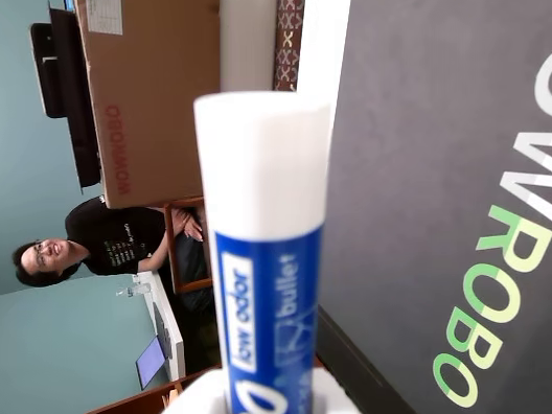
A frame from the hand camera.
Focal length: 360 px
Q: Estimate how far from the lens the brown cardboard box located at (x=155, y=77) is.
Options: 63.3 centimeters | 95.0 centimeters
A: 63.3 centimeters
Q: Find the real distance, not the image one, between the spot at (x=507, y=8) and the brown cardboard box located at (x=155, y=77).
Options: 55.6 centimeters | 34.3 centimeters
A: 55.6 centimeters
Q: What depth does the camera see the black shirt located at (x=107, y=237) at?
Options: 112.5 centimeters | 168.2 centimeters | 50.3 centimeters | 75.2 centimeters
A: 168.2 centimeters
Q: How far away from the viewer does the mat located at (x=473, y=170) sit?
Options: 23.7 centimeters | 51.8 centimeters
A: 23.7 centimeters
